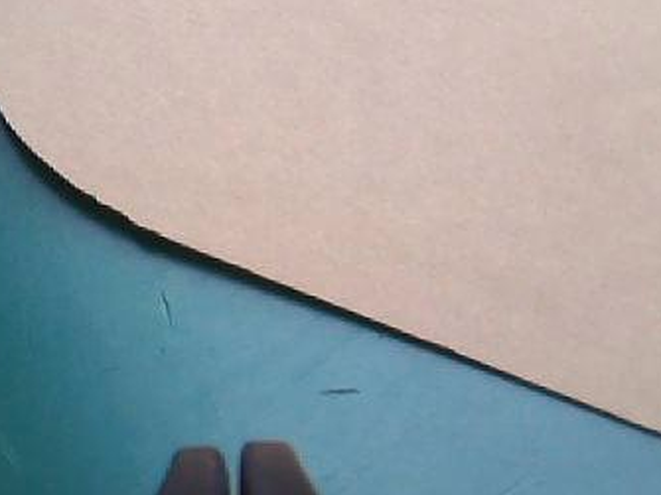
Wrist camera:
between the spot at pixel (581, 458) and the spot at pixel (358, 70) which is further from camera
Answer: the spot at pixel (358, 70)
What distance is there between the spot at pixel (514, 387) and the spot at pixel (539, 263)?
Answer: approx. 36 millimetres
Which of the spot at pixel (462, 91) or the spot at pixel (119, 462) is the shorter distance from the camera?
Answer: the spot at pixel (119, 462)
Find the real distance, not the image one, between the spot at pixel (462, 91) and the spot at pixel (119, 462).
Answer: approx. 146 millimetres
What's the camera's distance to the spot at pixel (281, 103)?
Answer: approx. 291 millimetres
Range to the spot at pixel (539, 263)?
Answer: approx. 272 millimetres
